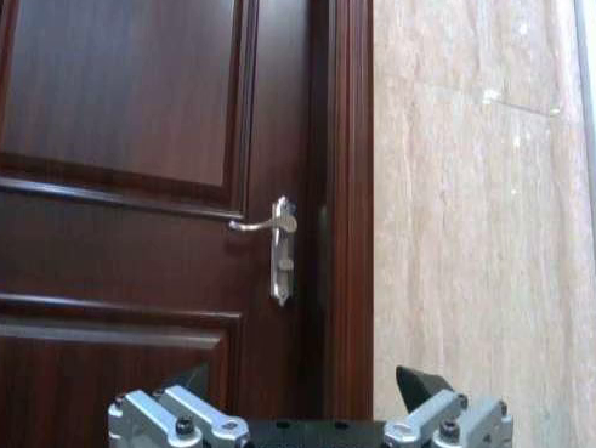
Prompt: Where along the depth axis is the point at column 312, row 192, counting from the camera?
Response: Roughly 71.9 centimeters

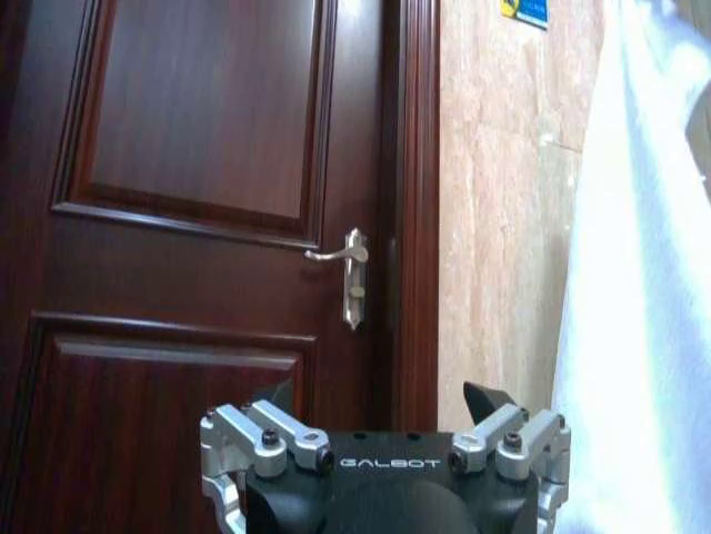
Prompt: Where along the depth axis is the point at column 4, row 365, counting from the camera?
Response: Roughly 53.8 centimeters

